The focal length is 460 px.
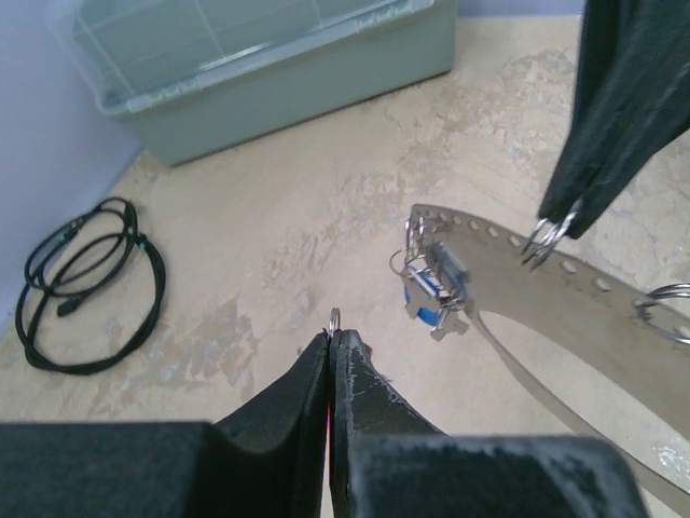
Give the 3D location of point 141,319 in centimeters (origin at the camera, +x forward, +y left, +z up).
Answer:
(49.0, 21.2, -6.4)

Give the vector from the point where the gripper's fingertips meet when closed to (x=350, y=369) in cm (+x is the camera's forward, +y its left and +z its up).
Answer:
(-4.0, -0.4, 0.0)

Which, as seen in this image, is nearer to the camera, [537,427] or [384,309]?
[537,427]

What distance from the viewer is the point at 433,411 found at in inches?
14.15

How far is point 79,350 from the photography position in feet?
1.608

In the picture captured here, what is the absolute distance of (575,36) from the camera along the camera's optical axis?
0.559 m

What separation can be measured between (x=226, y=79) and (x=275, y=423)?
49.5cm

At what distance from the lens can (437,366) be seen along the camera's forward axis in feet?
1.242

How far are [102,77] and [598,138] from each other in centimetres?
54.3

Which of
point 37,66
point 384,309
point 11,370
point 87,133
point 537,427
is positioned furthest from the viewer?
point 87,133

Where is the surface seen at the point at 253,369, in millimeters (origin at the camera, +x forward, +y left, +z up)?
(423, 82, -100)

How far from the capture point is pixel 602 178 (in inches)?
3.92

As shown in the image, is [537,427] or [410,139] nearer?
[537,427]

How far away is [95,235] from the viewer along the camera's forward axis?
58.4 cm

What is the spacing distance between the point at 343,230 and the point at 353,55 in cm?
20.1

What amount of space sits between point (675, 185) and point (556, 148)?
4.46 inches

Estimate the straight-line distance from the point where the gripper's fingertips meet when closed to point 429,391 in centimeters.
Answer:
24.5

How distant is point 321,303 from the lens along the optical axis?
17.40 inches

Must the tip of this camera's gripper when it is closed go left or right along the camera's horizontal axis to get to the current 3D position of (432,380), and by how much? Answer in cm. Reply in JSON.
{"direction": "right", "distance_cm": 7.4}

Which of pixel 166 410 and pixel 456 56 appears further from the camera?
pixel 456 56

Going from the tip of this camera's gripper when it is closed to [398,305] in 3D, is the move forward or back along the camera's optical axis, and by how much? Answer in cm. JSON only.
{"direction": "forward", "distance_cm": 27.0}

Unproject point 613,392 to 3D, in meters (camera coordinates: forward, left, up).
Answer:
(0.332, -0.199, -0.098)

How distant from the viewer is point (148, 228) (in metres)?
0.568

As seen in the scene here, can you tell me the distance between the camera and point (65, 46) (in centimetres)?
47.8

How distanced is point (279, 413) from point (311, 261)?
393 mm

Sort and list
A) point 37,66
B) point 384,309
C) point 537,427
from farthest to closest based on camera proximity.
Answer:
point 37,66 > point 384,309 > point 537,427

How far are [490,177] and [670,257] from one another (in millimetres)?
178
